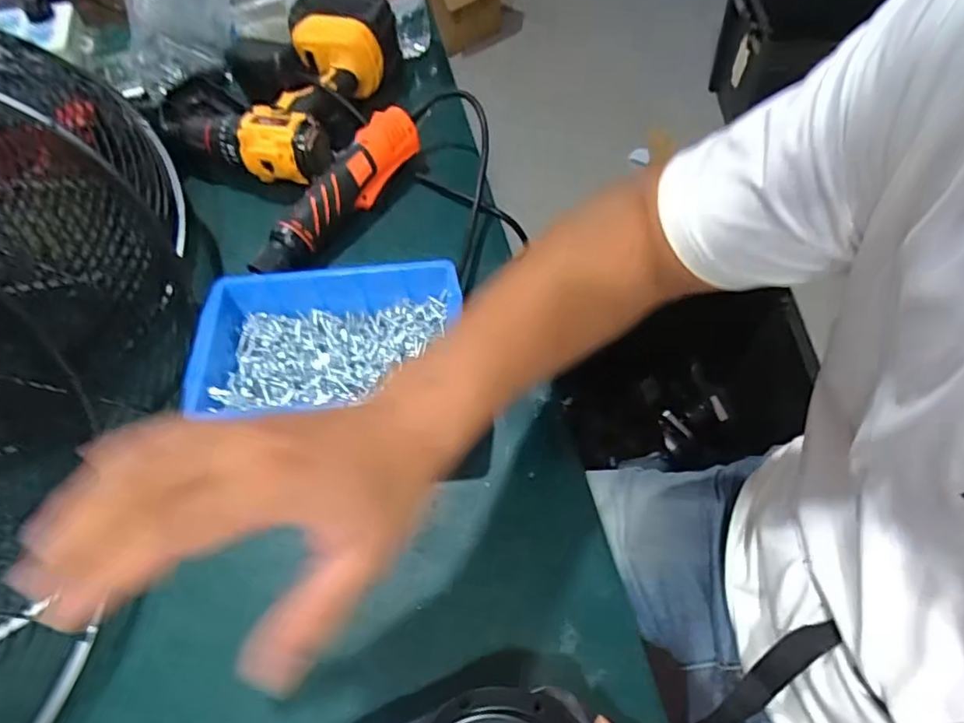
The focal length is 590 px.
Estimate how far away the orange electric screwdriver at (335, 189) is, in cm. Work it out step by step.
Edge pixels: (406, 110), (262, 272)
Physical size across the line of sight ≈ 20.9 cm
Size in the image = √((406 − 262)² + (272 − 110)²) = 217 px
Depth = focal length × physical size / size in the image = 590 × 20.9 / 217 = 56.8 cm
